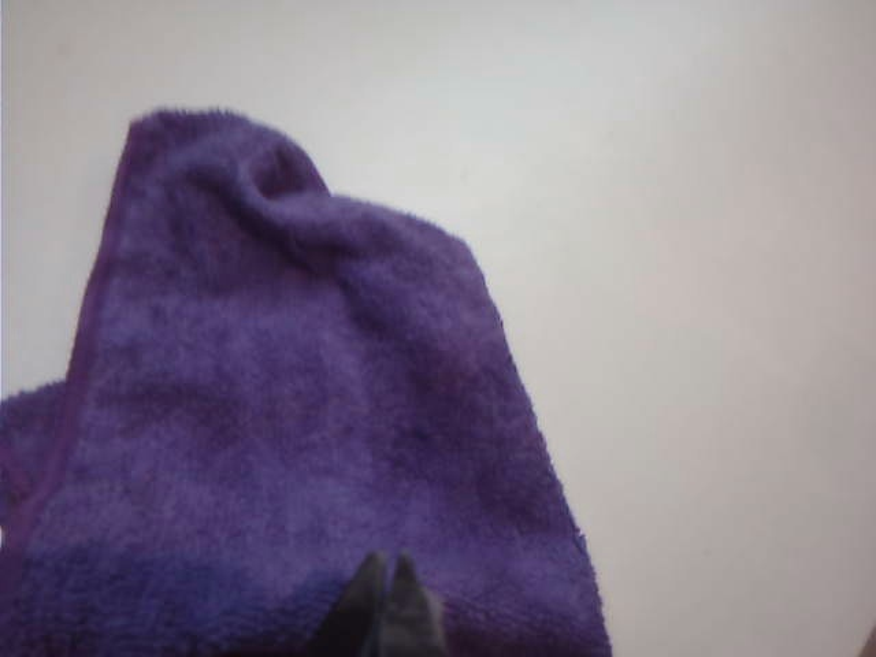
| lateral correction for the fuzzy rag | Left. |
| fingertip plane to the fuzzy rag | 3.3 in. |
